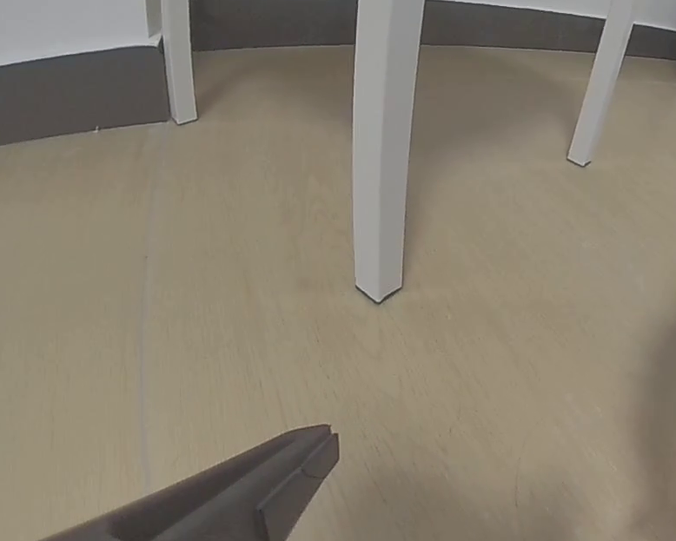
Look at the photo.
From the camera, how far is the point at <186, 366>? Answer: roughly 30.4 cm
The point at <663, 37> is how far from the camera? Answer: roughly 89.4 cm
Give me the depth of the point at <516, 495>. Answer: roughly 22.4 cm
